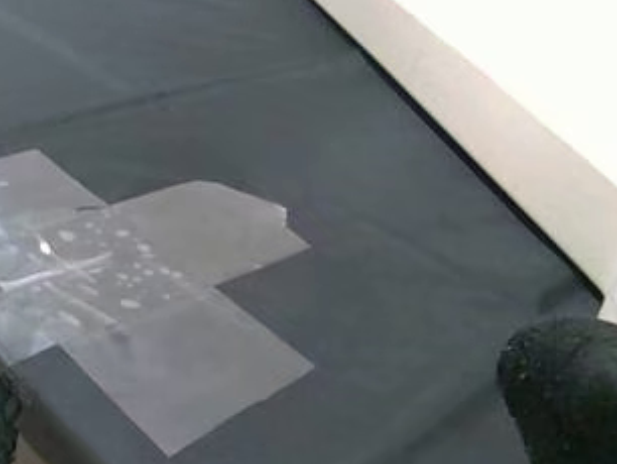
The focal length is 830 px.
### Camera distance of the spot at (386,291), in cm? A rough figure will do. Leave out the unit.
27

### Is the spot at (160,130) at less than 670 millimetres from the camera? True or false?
true

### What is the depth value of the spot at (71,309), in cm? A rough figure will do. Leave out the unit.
23

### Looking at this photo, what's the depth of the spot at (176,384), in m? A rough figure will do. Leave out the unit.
0.21

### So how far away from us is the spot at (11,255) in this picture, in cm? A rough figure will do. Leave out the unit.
25

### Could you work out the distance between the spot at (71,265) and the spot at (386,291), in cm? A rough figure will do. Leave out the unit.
10

